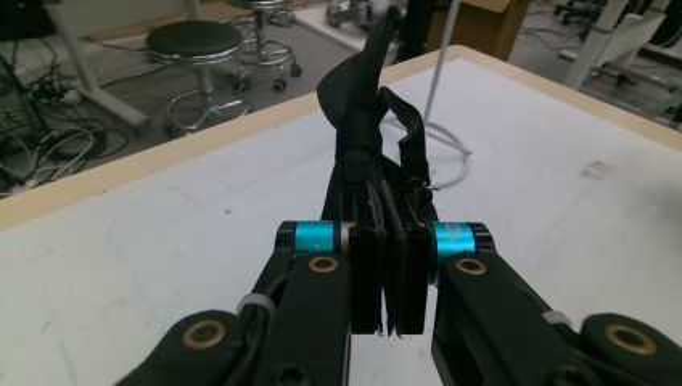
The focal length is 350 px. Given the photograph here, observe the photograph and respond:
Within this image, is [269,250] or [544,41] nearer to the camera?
[269,250]

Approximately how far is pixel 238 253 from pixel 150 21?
6.106 ft

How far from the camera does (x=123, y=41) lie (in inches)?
80.23

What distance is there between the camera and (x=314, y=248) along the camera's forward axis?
83mm

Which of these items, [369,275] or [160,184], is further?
[160,184]

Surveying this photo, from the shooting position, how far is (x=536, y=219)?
349 millimetres

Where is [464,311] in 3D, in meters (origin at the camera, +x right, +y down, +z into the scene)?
(0.022, 0.021, 0.063)

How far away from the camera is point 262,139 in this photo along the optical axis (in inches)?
16.25

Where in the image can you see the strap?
(375,148)

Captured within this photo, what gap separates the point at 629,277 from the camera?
0.305 meters

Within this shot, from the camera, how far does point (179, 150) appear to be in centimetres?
41.6

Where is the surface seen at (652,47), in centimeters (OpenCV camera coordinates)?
(229.0, -107.4, 255.6)

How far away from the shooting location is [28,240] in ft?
0.941

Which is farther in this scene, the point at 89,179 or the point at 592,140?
the point at 592,140

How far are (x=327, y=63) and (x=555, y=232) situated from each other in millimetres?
1940

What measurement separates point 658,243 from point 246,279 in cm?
38.9

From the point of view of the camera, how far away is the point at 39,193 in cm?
34.8

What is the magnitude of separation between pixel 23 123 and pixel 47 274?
1385 millimetres
